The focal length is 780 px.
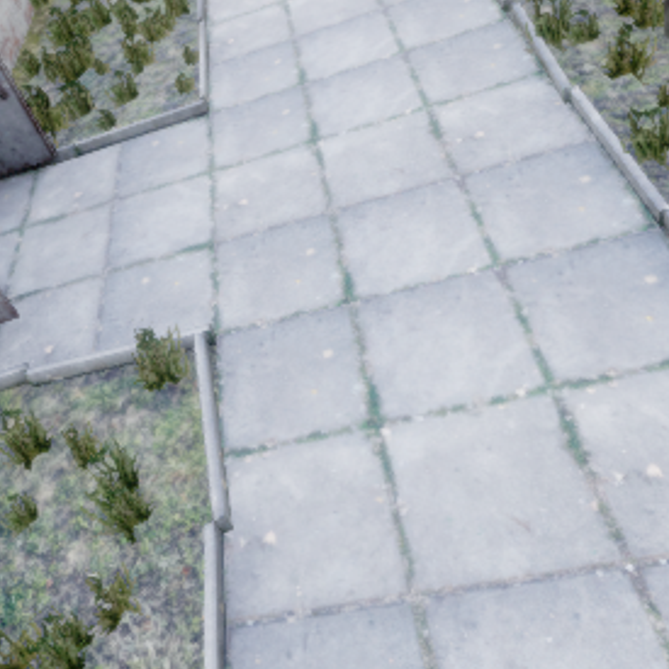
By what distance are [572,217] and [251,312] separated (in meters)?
2.30

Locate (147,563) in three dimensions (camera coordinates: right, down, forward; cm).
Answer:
(-113, 131, 478)

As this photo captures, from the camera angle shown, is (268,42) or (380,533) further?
(268,42)

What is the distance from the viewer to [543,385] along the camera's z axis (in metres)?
4.96

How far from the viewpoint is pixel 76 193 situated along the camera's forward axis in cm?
739

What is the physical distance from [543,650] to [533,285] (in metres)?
2.17

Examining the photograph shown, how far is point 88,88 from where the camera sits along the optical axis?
8.78 meters

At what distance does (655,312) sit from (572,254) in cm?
64

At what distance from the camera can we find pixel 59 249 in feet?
22.6

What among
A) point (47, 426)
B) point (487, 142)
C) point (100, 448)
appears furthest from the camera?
point (487, 142)

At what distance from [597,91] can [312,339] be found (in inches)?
122

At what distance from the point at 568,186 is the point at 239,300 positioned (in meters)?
2.48

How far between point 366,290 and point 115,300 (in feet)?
6.78

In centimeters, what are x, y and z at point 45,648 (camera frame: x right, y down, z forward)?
(-153, 161, 422)

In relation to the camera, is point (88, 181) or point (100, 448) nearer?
point (100, 448)

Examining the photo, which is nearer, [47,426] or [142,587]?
[142,587]

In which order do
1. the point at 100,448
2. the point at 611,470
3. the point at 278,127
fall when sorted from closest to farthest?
1. the point at 611,470
2. the point at 100,448
3. the point at 278,127

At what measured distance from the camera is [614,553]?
14.2 ft

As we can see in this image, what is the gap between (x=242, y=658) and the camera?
435 cm

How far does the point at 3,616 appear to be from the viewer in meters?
4.75

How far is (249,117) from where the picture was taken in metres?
7.47

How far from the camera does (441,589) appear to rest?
438 centimetres

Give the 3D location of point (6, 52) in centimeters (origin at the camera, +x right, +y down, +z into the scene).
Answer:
(-449, -385, 963)
